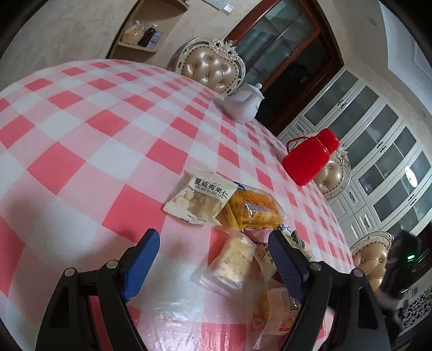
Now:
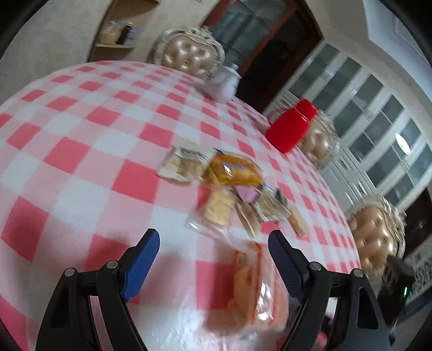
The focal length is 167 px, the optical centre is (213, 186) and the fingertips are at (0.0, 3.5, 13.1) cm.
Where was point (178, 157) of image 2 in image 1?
[191, 190]
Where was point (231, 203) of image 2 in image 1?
[249, 254]
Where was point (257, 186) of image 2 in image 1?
[276, 228]
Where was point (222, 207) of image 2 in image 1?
[239, 260]
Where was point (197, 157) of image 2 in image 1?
[215, 193]
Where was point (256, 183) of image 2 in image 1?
[275, 225]
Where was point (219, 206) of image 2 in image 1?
[236, 258]
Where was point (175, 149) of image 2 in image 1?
[188, 178]
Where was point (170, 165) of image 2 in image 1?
[180, 200]
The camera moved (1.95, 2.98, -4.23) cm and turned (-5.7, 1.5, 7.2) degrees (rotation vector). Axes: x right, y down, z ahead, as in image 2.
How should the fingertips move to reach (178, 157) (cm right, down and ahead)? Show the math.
Same point in image 1: (191, 190)
Lens distortion: small
Without the rotation = (191, 190) rotated by (5.7, -1.5, -7.2) degrees = (186, 176)
Disparity in y = 176 - 157 = 19 px
Pixels from centre = 176 - 186 = -10 px
Depth = (focal length * move down - pixels from centre * move ahead) / disparity = (167 * 2.98 - (-10) * (-4.23)) / 19 = (497.66 - 42.3) / 19 = 455.36 / 19 = 24.0 cm
Right of the camera ~ -5.2 cm
Down from the camera ~ -4.2 cm
Offset = (right, down, depth) - fingertips = (-5.2, -4.2, 24.0) - (0.0, 3.5, 13.1) = (-5.2, -7.7, 10.9) cm
Is that point where the fingertips would close? no
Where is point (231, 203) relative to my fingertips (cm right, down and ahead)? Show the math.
Same point in image 1: (249, 254)
Lens distortion: too large to triangulate
Depth by eye ~ 22.2 cm
Right of the camera = (x - centre x) * depth / focal length = (231 - 213) * 22.2 / 167 = 2.4 cm
Down from the camera = (y - centre y) * depth / focal length = (203 - 186) * 22.2 / 167 = 2.3 cm
Offset = (right, down, depth) - fingertips = (2.4, 2.3, 22.2) - (0.0, 3.5, 13.1) = (2.4, -1.2, 9.1) cm
Is that point where the fingertips would close? no
